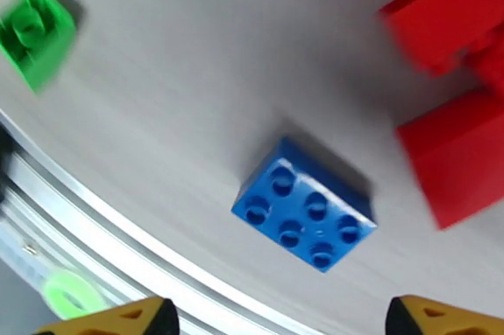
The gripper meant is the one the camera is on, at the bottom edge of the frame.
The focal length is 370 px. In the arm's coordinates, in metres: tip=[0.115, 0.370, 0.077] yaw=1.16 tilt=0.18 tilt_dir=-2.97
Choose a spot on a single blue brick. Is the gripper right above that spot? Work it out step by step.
Single blue brick: pixel (304, 206)
Spot straight below the gripper: (308, 227)
Offset right in the image ≈ -0.001 m
Offset up in the image ≈ 0.008 m
Image right, in the arm's axes = (cos(yaw), sin(yaw)) = (cos(1.16), sin(1.16)) = (0.399, 0.917)
Image up, in the arm's axes = (-sin(yaw), cos(yaw)) = (-0.917, 0.399)
Move = offset right × image right + offset up × image up = -0.001 × (0.399, 0.917) + 0.008 × (-0.917, 0.399) = (-0.008, 0.002) m
New position = tip + move = (0.115, 0.370) + (-0.008, 0.002) = (0.107, 0.372) m
Distance to move = √((-0.008)² + 0.002²) = 0.008 m
Lined up (within 0.02 m)? 0.008 < 0.02, so yes
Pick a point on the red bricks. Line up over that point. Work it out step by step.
Red bricks: pixel (466, 41)
Spot straight below the gripper: (308, 227)
Offset right in the image ≈ 0.047 m
Offset up in the image ≈ 0.070 m
Image right, in the arm's axes = (cos(yaw), sin(yaw)) = (cos(1.16), sin(1.16)) = (0.399, 0.917)
Image up, in the arm's axes = (-sin(yaw), cos(yaw)) = (-0.917, 0.399)
Move = offset right × image right + offset up × image up = 0.047 × (0.399, 0.917) + 0.070 × (-0.917, 0.399) = (-0.045, 0.071) m
New position = tip + move = (0.115, 0.370) + (-0.045, 0.071) = (0.070, 0.441) m
Distance to move = √((-0.045)² + 0.071²) = 0.084 m
Lined up to begin with (within 0.02 m)? 0.084 ≥ 0.02, so no
